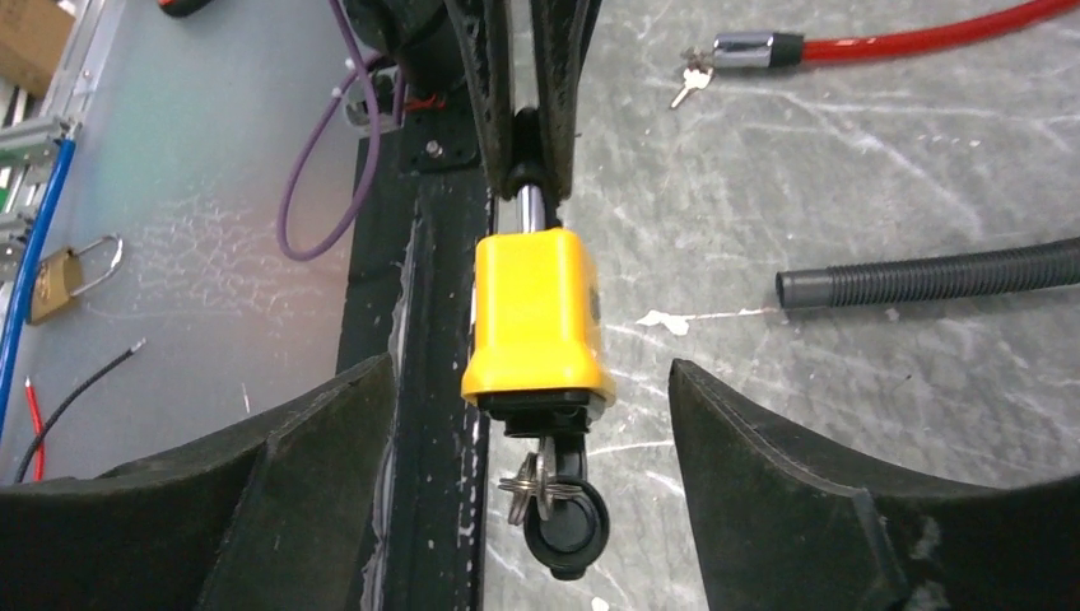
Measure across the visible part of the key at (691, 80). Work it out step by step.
True span ≈ 3.7 cm
Edge pixels: (672, 100), (706, 67)
Span in the image = √((706 - 672)² + (100 - 67)²) = 47 px
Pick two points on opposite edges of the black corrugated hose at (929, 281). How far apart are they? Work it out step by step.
True span ≈ 2.3 cm
Edge pixels: (927, 259), (931, 299)
Span in the image = √((931 - 927)² + (299 - 259)²) = 40 px
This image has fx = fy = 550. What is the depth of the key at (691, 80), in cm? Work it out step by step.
Depth = focal length × true span / span in the image = 550 × 3.7 / 47 = 43.3 cm
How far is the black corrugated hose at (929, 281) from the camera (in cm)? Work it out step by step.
Depth = focal length × true span / span in the image = 550 × 2.3 / 40 = 31.6 cm
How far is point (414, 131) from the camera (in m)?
0.470
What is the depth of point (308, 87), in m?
0.534
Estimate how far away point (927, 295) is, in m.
0.313
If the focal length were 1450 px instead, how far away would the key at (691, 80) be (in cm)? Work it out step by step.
Depth = focal length × true span / span in the image = 1450 × 3.7 / 47 = 114.1 cm
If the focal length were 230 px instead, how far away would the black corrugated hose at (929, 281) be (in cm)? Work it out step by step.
Depth = focal length × true span / span in the image = 230 × 2.3 / 40 = 13.2 cm
